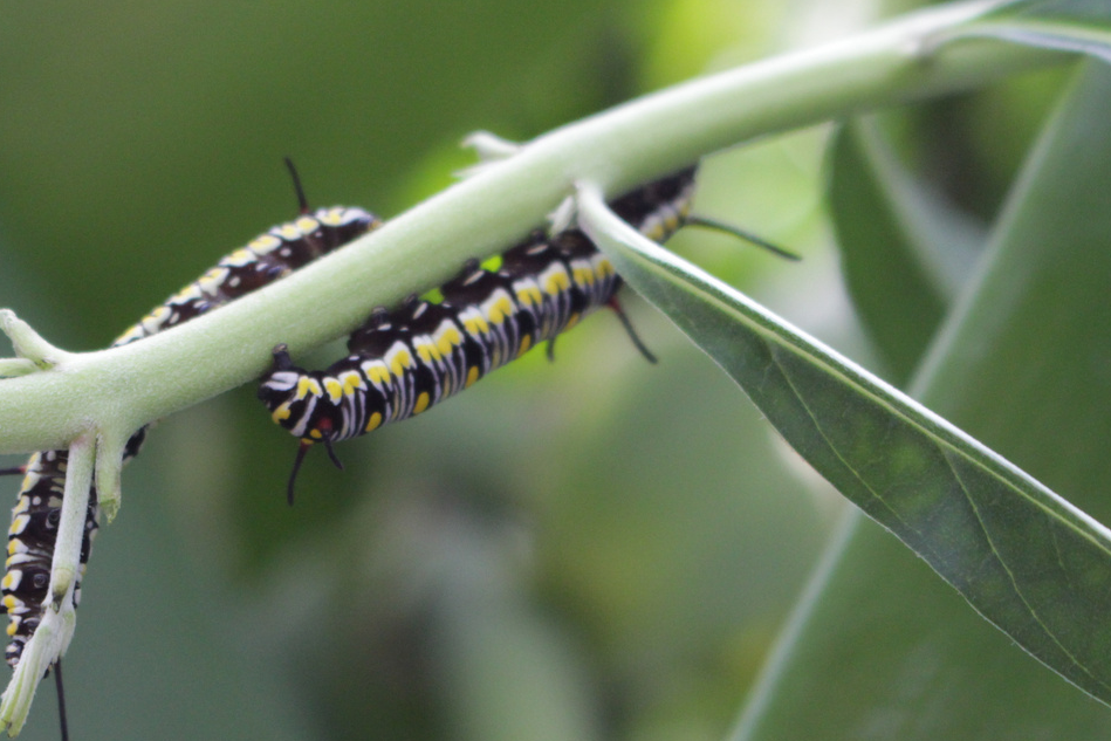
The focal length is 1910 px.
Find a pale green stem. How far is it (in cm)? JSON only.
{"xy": [55, 602], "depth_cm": 10.9}
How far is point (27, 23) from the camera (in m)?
0.237
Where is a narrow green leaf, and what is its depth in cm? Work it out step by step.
Location: (882, 249)
Opposite edges: (844, 123), (914, 369)
Size in pixels = √((914 − 844)² + (369 − 123)²) = 256 px
Real size ≈ 2.3 cm
Distance = focal length × real size ÷ size in pixels = 1910 × 2.3 ÷ 256 = 17.2 cm
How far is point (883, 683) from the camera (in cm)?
14.5
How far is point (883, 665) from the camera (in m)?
0.145
